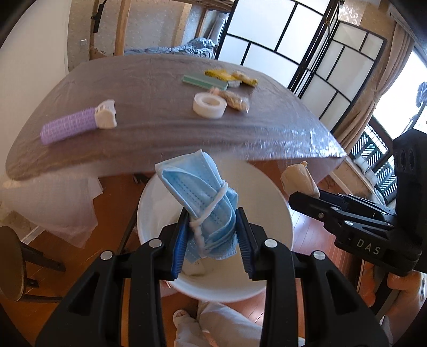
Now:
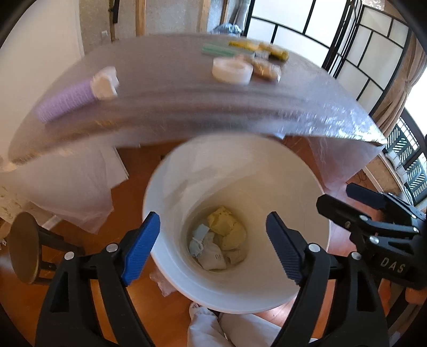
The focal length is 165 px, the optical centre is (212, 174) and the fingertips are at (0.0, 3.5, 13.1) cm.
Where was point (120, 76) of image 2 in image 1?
[114, 104]
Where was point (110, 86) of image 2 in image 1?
[112, 118]
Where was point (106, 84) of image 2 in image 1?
[108, 116]
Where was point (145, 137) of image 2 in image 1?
[145, 166]
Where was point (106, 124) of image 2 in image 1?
[111, 153]
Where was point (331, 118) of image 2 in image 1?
[290, 142]
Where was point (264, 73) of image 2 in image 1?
[235, 106]
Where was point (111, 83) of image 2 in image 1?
[113, 116]
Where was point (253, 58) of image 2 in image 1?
[226, 91]
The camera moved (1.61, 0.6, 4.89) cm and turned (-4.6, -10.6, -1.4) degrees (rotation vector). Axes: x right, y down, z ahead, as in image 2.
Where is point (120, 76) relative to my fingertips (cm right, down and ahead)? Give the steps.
Same point in image 1: (114, 104)
Lens distortion: too large to triangulate
Depth by eye: about 16.3 cm
Right of the camera: about -12.1 cm
Down from the camera: about -13.0 cm
From the fingertips = (right, down, depth) - fingertips = (-12.1, -13.0, 16.3) - (0.0, 3.5, 13.1) = (-12.1, -16.5, 3.2) cm
If I closed now, would that point be between the fingertips? no
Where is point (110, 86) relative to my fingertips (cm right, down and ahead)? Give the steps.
Same point in image 1: (112, 118)
Lens distortion: too large to triangulate
Depth by eye: about 12.4 cm
Right of the camera: about -10.3 cm
Down from the camera: about -8.9 cm
From the fingertips = (right, down, depth) - fingertips = (-10.3, -8.9, 12.4) - (0.0, 3.5, 13.1) = (-10.3, -12.4, -0.7) cm
If I closed now, would that point be between the fingertips? no
